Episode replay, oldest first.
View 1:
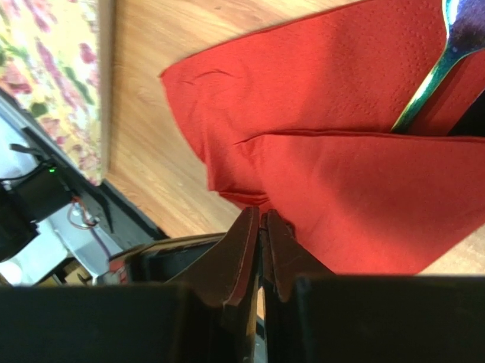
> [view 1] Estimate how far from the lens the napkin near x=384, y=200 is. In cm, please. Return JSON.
{"estimate_cm": 14.9}
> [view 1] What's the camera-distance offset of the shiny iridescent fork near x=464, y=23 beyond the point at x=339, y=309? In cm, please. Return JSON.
{"estimate_cm": 6.5}
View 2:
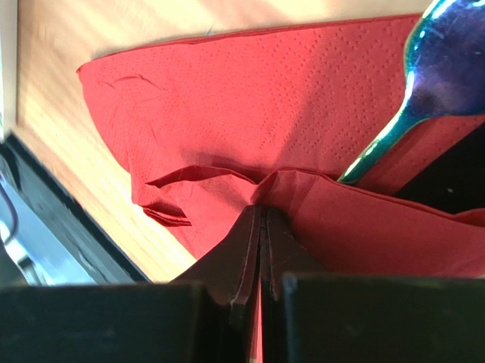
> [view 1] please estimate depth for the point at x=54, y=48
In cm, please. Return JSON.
{"estimate_cm": 30.7}
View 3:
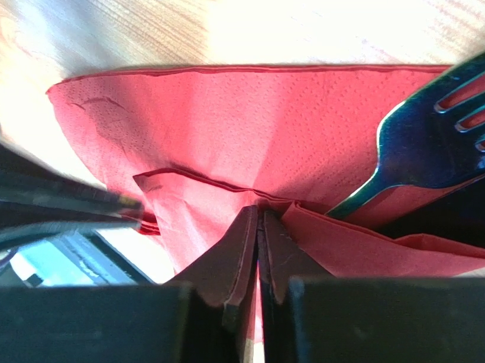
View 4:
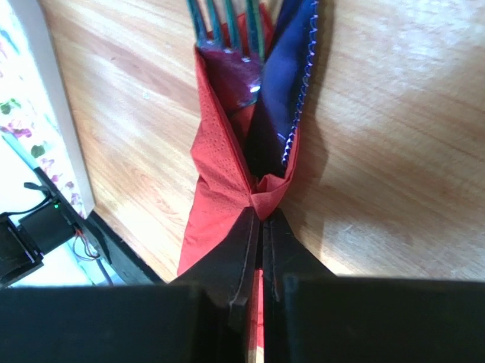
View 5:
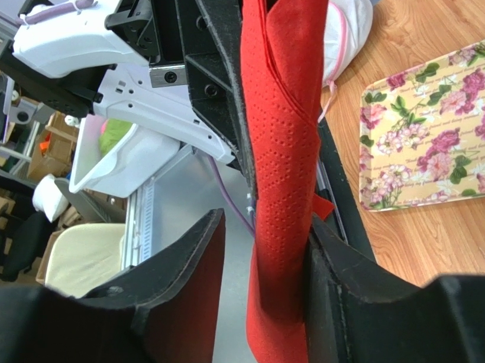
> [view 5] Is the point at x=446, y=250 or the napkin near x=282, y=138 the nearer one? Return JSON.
{"estimate": "napkin near x=282, y=138"}
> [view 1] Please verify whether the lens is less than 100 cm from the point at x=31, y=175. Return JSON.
{"estimate": true}
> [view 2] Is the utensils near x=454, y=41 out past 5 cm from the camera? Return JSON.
{"estimate": true}
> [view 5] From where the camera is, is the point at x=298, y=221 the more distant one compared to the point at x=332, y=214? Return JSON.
{"estimate": false}
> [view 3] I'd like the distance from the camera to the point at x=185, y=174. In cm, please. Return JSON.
{"estimate_cm": 16.0}
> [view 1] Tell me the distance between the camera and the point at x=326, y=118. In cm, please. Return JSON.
{"estimate_cm": 15.3}
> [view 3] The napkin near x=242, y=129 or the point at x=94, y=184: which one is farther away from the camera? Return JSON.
{"estimate": "point at x=94, y=184"}
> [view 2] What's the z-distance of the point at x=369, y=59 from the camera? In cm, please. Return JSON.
{"estimate_cm": 8.8}
